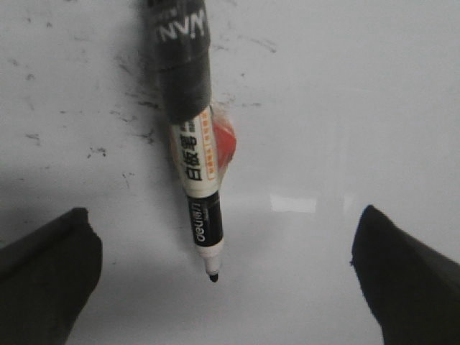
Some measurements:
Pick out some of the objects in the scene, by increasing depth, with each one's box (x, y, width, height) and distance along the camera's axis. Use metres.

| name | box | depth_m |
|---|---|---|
| black marker cap | [147, 0, 64, 124] | 0.119 |
| red object | [213, 116, 23, 56] | 0.156 |

